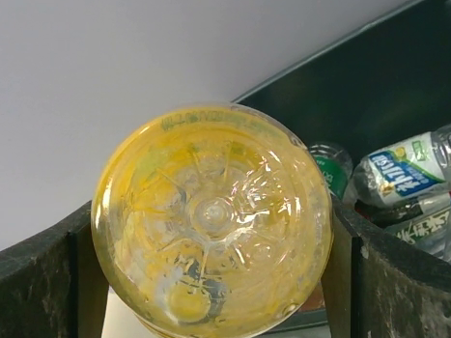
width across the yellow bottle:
6.2 cm
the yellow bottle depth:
11.1 cm
